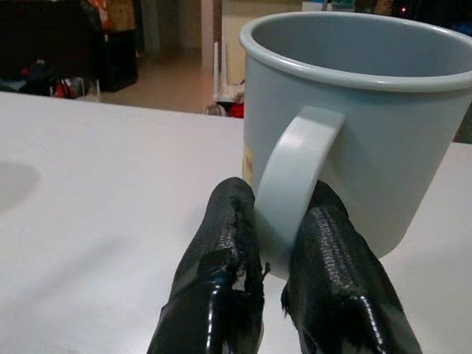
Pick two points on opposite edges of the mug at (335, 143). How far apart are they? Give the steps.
Real size ≈ 6.8 cm
Opposite edges: (244, 146), (451, 140)
Apparent size = sqrt((451 - 244)^2 + (146 - 140)^2) = 207 px
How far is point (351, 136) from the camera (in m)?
0.09
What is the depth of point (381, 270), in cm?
6.3
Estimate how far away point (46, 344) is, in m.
0.22
